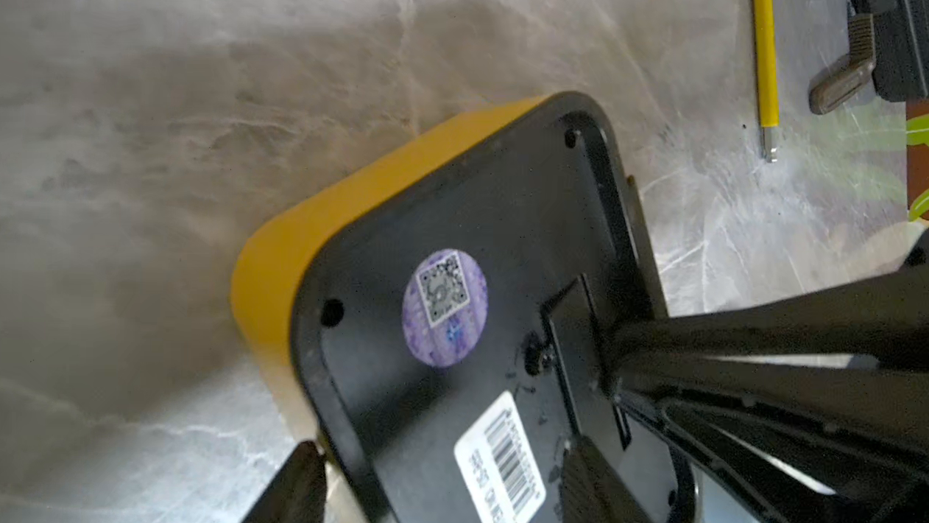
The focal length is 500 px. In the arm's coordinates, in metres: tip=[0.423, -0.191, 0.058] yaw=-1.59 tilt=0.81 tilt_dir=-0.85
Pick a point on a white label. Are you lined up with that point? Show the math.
White label: pixel (497, 465)
Spot straight below the gripper: (420, 454)
Error right in the image ≈ 0.022 m
Error up in the image ≈ -0.009 m
Image right, in the arm's axes = (cos(yaw), sin(yaw)) = (cos(-1.59), sin(-1.59)) = (-0.019, -1.000)
Image up, in the arm's axes = (-sin(yaw), cos(yaw)) = (1.000, -0.019)
Move = error right · image right + error up · image up = 0.022 · (-0.019, -1.000) + (-0.009) · (1.000, -0.019) = (-0.009, -0.022) m
Target = tip + move = (0.423, -0.191) + (-0.009, -0.022) = (0.414, -0.213) m
Distance to move = √((-0.009)² + (-0.022)²) = 0.024 m
Lined up (within 0.02 m)? 0.024 ≥ 0.02, so no
